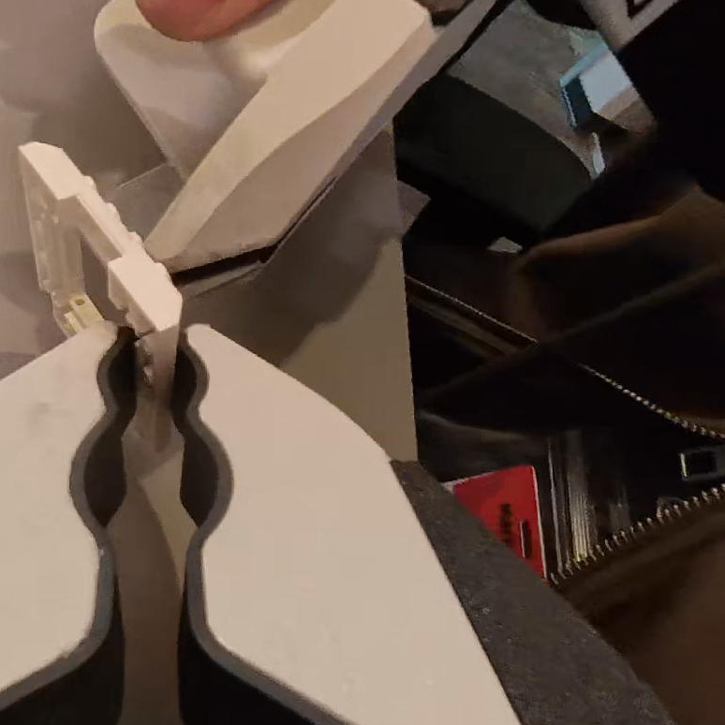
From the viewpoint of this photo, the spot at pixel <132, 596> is 15.6 centimeters away.
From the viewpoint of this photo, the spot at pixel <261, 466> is 9.3 centimeters away.
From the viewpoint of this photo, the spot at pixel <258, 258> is 13.6 centimeters away.
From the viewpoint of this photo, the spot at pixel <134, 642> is 15.1 centimeters away.
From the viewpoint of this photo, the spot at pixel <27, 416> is 9.3 centimeters away.
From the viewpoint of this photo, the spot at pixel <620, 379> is 26.5 centimeters away.
